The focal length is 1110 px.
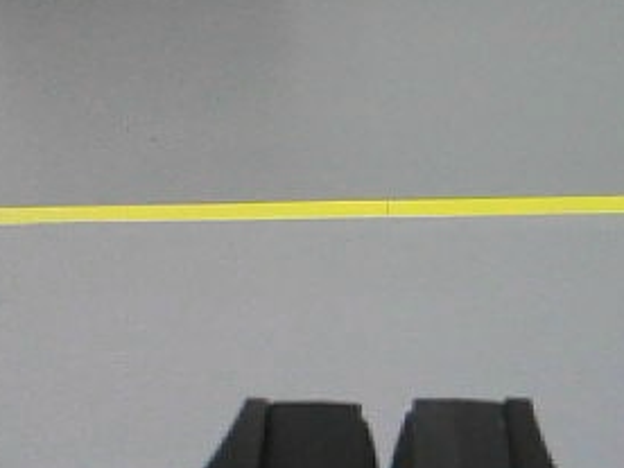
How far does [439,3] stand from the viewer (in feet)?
8.490

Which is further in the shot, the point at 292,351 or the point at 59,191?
the point at 59,191

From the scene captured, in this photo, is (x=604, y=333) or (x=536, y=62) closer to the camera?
(x=604, y=333)

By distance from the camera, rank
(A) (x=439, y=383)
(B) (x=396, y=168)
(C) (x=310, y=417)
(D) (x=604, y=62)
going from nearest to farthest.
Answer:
(C) (x=310, y=417) < (A) (x=439, y=383) < (B) (x=396, y=168) < (D) (x=604, y=62)

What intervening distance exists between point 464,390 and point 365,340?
0.635 feet

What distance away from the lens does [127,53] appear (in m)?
2.454

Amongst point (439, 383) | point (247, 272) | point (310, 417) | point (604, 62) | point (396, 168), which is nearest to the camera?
point (310, 417)

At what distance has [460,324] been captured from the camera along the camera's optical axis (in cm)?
156.3

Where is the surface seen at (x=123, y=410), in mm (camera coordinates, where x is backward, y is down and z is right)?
(-1470, 226, -241)

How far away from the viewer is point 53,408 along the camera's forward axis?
4.874 feet

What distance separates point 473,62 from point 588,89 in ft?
0.856

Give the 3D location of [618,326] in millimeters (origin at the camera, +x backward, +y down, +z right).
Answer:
(-1530, 129, 423)

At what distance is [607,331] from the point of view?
5.010 feet

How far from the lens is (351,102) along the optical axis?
218.5 centimetres

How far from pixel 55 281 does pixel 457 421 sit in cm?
165.1

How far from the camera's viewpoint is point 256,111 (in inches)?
85.57

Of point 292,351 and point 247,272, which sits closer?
point 292,351

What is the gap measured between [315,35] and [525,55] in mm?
472

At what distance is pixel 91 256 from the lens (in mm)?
1784

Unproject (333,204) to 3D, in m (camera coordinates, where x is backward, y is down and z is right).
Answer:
(-1.861, -0.049, 0.035)

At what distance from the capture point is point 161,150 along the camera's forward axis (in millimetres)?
2071

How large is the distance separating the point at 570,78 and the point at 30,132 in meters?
1.060

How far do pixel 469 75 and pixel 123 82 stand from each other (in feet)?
2.330
